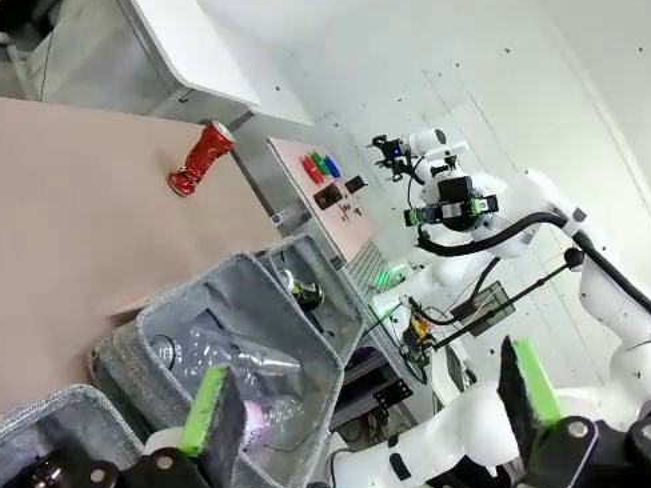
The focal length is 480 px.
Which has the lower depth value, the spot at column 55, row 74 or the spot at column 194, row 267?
The spot at column 194, row 267.
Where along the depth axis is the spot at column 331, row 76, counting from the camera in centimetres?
369.9 cm.
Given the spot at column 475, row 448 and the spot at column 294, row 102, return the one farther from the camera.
The spot at column 294, row 102.
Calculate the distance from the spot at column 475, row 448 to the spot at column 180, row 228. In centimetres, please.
60.4 cm.
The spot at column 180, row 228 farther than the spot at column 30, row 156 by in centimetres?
23.1 cm.
